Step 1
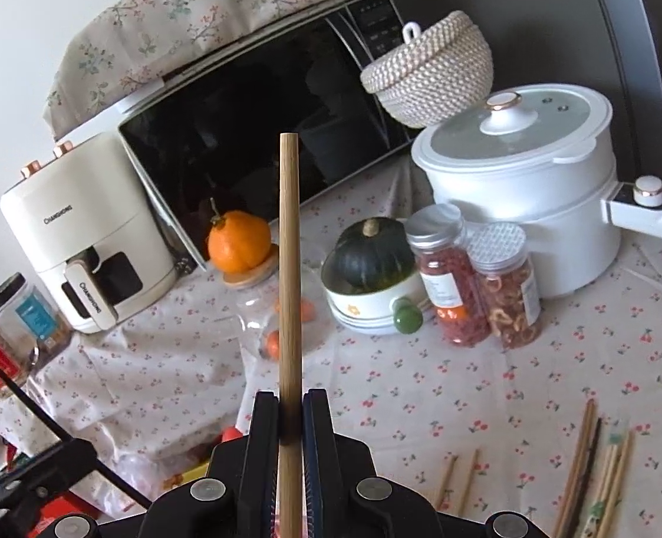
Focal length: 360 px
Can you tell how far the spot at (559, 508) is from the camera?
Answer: 0.273 metres
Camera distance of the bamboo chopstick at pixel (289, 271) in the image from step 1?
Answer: 0.141 metres
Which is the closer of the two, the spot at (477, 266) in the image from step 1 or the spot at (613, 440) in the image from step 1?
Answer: the spot at (613, 440) in the image from step 1
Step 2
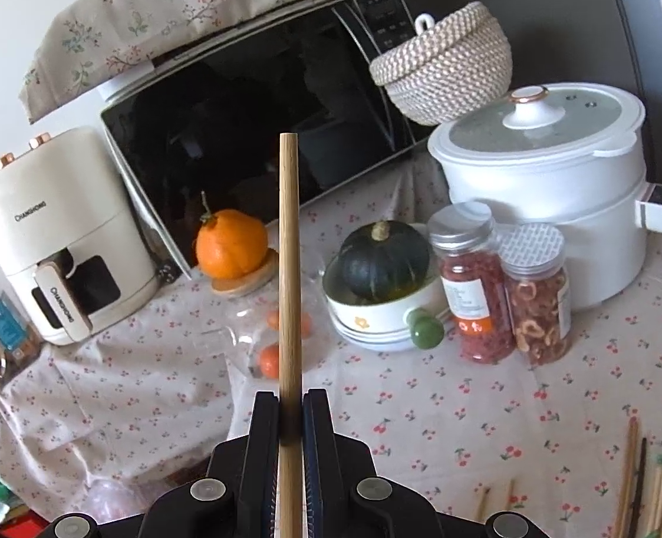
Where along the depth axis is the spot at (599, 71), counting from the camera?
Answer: 0.509 metres
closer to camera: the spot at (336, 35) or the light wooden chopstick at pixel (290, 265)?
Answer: the light wooden chopstick at pixel (290, 265)
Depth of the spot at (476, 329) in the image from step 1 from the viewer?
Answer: 0.452 metres
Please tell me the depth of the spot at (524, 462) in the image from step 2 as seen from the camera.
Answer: 0.302 metres
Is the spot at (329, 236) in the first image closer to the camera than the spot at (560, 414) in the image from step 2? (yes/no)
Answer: no
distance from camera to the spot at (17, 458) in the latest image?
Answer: 0.558 metres
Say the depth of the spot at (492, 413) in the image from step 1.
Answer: 0.380 metres
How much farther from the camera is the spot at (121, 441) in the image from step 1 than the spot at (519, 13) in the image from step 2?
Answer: 0.107 metres
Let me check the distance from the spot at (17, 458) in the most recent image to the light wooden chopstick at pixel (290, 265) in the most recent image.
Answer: 0.743 metres
